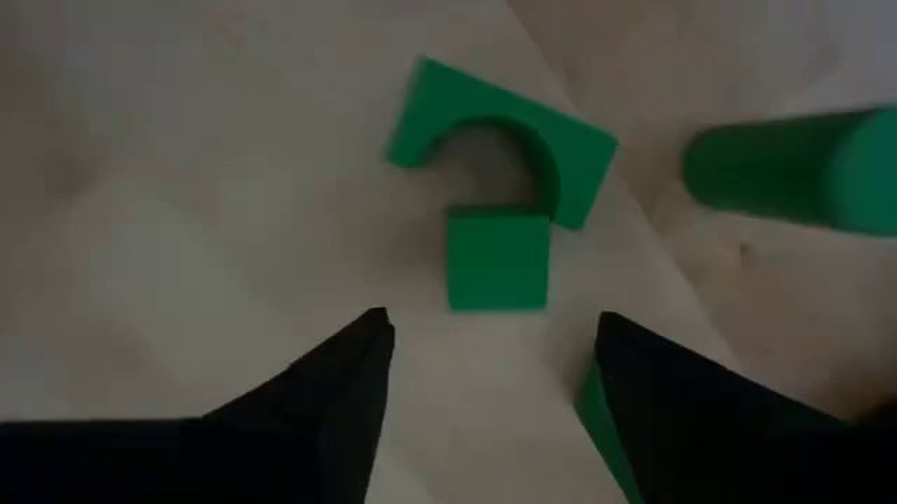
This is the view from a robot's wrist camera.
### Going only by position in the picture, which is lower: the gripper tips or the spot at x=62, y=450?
The spot at x=62, y=450.

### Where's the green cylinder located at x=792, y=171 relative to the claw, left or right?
Right.

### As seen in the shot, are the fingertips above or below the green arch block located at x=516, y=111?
Below.

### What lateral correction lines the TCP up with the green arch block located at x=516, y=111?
0.6 cm to the right.

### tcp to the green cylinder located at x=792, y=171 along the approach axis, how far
Approx. 1.5 cm.

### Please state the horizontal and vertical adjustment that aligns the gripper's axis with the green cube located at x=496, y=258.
0.2 cm to the right; 0.9 cm up.

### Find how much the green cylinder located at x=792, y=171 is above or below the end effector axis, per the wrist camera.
3.6 cm up.

